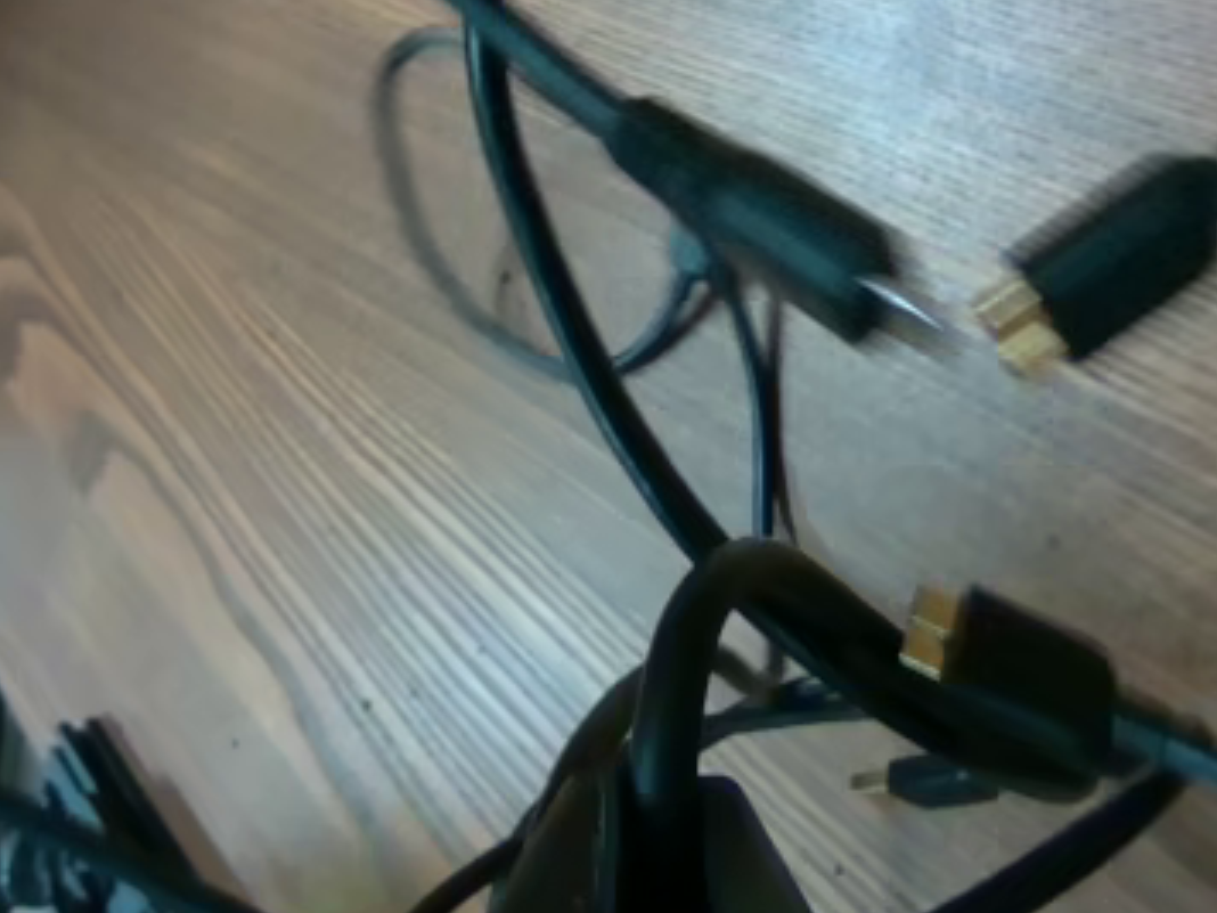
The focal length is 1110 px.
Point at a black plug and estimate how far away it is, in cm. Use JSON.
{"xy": [1129, 247], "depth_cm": 24.5}
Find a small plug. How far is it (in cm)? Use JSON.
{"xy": [931, 795], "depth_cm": 26.9}
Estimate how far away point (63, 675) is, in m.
0.561
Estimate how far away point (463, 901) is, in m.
0.369
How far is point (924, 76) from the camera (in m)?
0.280
